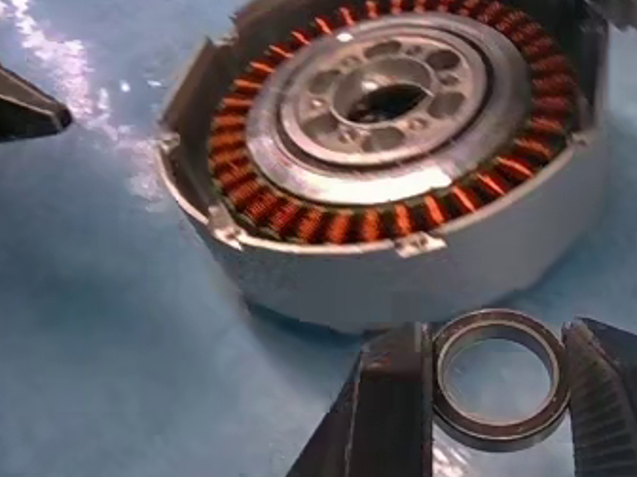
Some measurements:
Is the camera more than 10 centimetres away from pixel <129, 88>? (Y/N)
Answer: Y
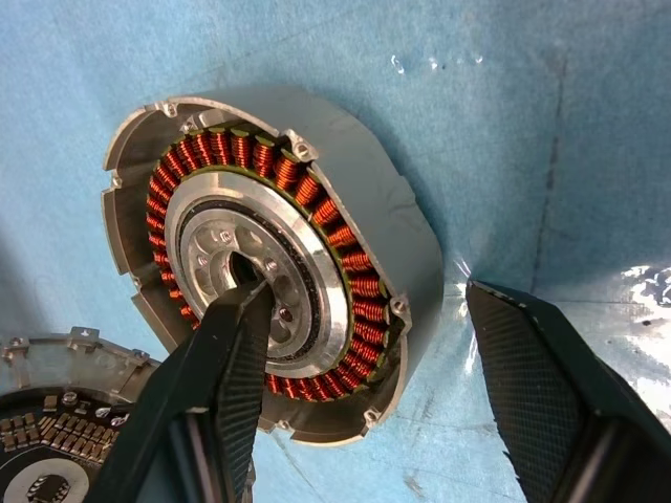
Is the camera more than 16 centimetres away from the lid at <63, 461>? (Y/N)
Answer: N
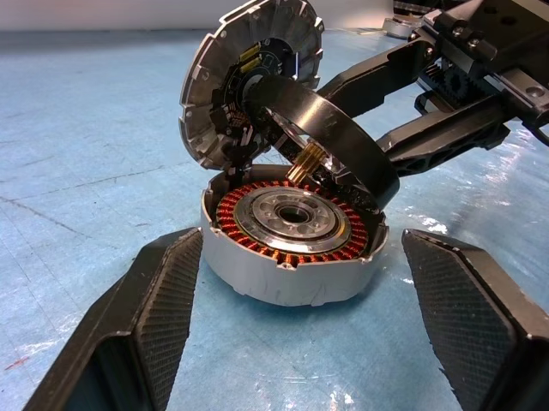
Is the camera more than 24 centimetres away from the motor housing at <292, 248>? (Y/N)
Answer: N
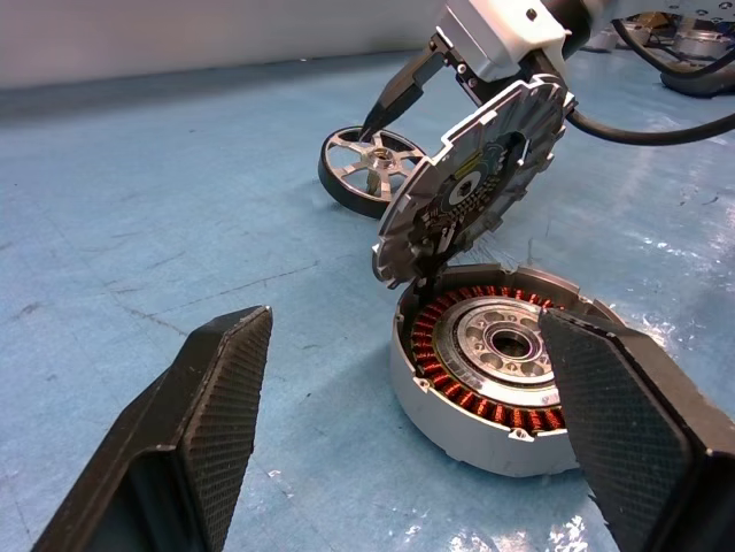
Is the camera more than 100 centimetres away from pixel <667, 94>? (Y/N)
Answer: N
